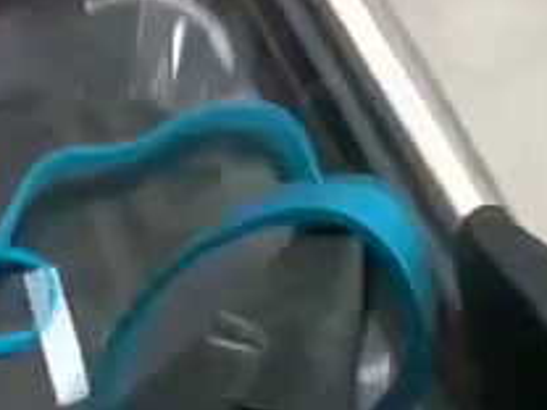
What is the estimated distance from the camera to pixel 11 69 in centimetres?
28.3

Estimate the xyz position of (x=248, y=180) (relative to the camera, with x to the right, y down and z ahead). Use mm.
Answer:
(-8, -9, 284)

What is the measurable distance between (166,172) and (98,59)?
0.047 m

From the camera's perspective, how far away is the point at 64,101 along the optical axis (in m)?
0.283

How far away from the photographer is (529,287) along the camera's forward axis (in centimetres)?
7.9

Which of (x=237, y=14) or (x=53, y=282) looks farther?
(x=237, y=14)

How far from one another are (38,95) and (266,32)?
8.1 cm

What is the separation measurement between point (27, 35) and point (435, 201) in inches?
5.77

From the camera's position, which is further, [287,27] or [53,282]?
[287,27]

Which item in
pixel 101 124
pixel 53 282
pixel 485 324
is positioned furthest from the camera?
pixel 101 124

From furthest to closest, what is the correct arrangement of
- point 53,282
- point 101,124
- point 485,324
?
point 101,124 > point 53,282 > point 485,324

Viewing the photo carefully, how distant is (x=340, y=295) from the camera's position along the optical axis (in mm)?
81

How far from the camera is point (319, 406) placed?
0.216 ft

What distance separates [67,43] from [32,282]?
3.35 inches

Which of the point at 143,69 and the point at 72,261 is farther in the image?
the point at 143,69

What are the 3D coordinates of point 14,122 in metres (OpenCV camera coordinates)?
(-0.081, -0.027, 0.276)

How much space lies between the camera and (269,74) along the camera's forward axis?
30.0 cm

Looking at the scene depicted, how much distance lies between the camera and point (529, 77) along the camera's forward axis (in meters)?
1.436

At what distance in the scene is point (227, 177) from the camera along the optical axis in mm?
283

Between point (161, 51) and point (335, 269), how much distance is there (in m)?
0.225

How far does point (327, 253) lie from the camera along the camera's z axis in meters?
0.090

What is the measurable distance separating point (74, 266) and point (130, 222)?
0.022m

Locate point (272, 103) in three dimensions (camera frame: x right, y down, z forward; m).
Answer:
(0.000, -0.035, 0.296)
